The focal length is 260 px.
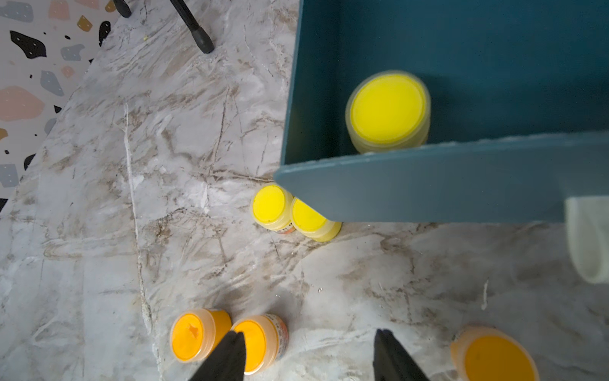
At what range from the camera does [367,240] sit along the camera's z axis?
0.651 feet

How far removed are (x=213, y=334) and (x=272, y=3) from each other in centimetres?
35.2

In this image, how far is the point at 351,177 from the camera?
0.076m

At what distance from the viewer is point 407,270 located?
18.2cm

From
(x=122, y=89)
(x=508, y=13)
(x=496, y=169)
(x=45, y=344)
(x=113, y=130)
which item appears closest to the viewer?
(x=496, y=169)

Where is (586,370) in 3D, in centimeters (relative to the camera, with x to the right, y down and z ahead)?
(15.5, 9.2, 13.6)

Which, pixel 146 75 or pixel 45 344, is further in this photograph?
pixel 146 75

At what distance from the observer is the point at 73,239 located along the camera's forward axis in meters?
0.323

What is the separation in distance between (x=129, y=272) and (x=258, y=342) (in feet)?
0.614

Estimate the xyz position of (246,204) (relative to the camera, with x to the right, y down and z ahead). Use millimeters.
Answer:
(-55, 12, 249)

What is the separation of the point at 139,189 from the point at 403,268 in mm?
301

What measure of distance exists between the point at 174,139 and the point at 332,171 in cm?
29.8

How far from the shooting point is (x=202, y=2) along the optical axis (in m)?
0.389

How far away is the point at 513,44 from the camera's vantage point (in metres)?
0.122

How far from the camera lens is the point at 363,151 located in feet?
0.357

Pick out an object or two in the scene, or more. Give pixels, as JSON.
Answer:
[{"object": "open teal drawer", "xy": [424, 195]}]

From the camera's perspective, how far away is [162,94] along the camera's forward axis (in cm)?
35.2

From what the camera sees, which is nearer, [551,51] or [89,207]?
[551,51]
